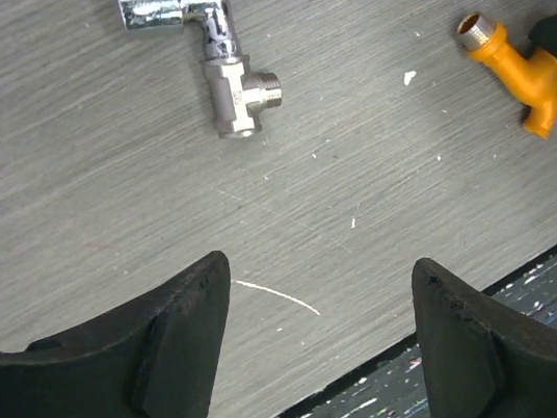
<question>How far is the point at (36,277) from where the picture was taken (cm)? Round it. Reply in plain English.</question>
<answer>Somewhere near 28 cm.</answer>
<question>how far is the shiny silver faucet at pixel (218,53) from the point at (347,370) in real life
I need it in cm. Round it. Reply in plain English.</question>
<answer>Straight line: 25 cm.</answer>
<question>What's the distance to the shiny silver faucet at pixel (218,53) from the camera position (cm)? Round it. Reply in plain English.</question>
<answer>25 cm from the camera.</answer>
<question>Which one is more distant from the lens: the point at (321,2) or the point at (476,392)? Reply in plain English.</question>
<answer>Farther: the point at (321,2)</answer>
